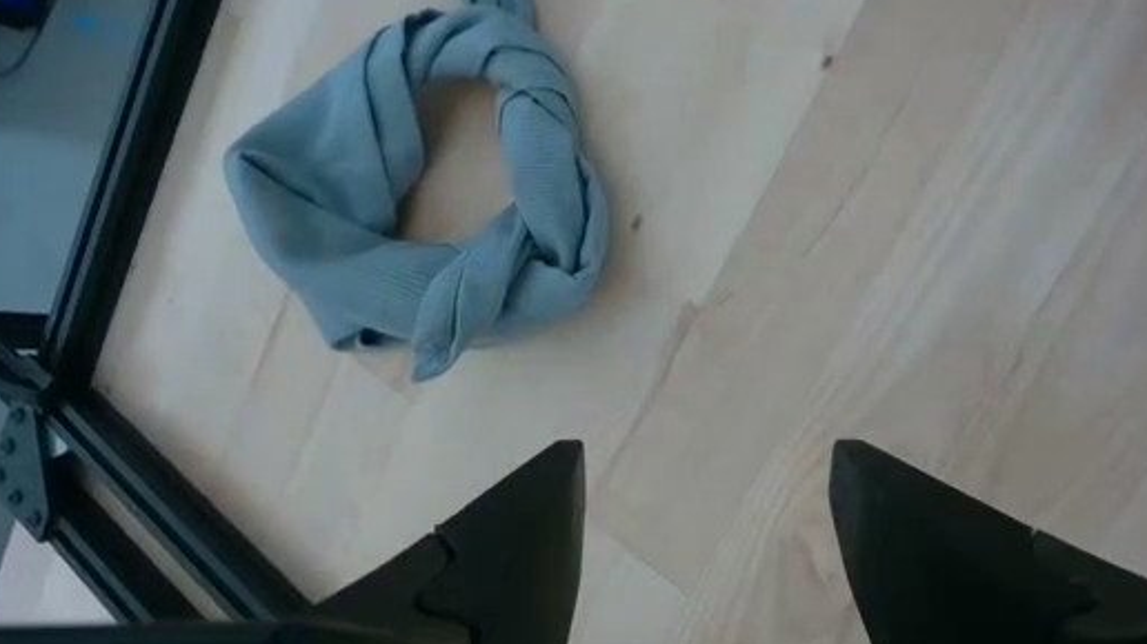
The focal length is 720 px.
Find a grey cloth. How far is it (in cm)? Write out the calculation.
Position in the image: (327, 161)
Edge pixels: (256, 247), (573, 100)
Size in pixels = sqrt((573 - 256)**2 + (247 - 100)**2) = 349 px
True size ~ 12.9 cm
Depth = focal length * true size / size in pixels = 720 * 12.9 / 349 = 26.6 cm
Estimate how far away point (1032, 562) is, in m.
0.067
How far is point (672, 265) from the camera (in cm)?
26.0
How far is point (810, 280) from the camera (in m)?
0.240
